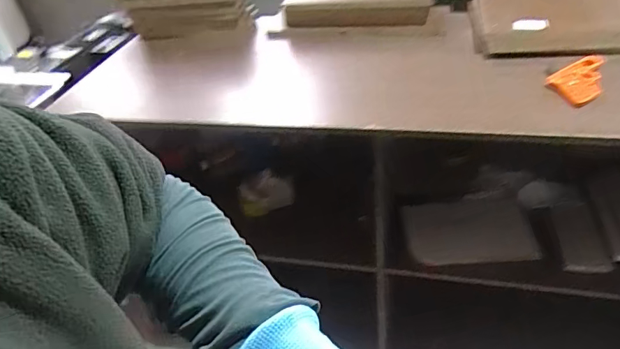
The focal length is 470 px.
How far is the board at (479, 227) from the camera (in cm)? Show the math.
Opposite edges: (404, 234), (530, 226)
Physical size ≈ 36.3 cm
Size in the image = √((530 - 404)² + (234 - 226)²) = 126 px
Distance = focal length × physical size / size in the image = 470 × 36.3 / 126 = 135.4 cm
